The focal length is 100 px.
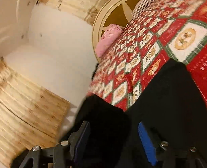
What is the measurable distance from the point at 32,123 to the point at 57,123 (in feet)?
1.377

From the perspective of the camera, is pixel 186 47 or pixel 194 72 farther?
pixel 186 47

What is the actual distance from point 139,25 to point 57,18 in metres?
1.878

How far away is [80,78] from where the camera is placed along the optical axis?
7.628 ft

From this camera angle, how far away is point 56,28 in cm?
187.6

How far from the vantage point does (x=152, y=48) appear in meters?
0.252

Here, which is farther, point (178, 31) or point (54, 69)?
point (54, 69)

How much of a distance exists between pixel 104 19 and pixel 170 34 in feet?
5.681

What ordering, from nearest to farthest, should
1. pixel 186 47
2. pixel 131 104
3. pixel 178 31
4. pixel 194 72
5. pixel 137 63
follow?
pixel 194 72, pixel 186 47, pixel 178 31, pixel 131 104, pixel 137 63

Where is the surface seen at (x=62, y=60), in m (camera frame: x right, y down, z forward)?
(-1.014, -0.604, 2.382)

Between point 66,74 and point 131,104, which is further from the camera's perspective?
point 66,74

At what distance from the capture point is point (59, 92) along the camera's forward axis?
1.846m

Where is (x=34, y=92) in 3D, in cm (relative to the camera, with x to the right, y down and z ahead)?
(-119.2, 10.4, 149.0)

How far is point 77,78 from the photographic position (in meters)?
2.282

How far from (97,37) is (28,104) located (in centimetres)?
168.5

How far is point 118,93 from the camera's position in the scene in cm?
36.5

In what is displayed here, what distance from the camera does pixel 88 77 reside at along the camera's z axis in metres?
2.484

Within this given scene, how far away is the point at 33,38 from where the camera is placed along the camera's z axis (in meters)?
2.091

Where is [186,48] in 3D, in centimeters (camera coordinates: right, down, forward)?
(12.2, -5.9, 11.3)

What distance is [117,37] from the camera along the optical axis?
53.94 inches

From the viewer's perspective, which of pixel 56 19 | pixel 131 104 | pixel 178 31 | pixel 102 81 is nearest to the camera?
pixel 178 31

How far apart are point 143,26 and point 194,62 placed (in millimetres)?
606

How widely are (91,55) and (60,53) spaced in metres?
0.789
